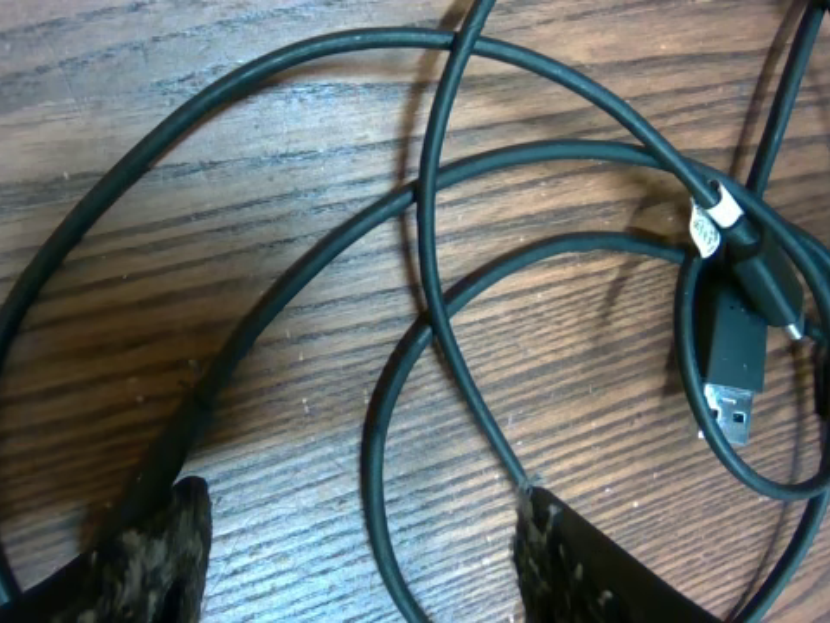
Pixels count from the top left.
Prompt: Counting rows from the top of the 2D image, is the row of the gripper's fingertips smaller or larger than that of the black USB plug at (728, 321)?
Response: larger

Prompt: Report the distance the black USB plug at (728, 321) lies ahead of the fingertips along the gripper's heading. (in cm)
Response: 4.8

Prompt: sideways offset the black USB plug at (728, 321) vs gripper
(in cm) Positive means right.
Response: 8.6

